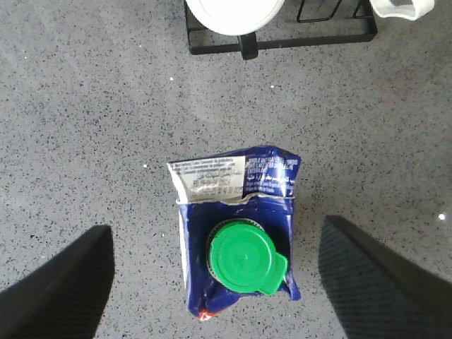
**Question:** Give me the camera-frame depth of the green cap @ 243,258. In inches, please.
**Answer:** 6.6 in

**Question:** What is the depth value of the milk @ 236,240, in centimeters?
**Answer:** 17.1 cm

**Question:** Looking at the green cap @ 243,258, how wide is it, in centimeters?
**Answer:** 3.9 cm

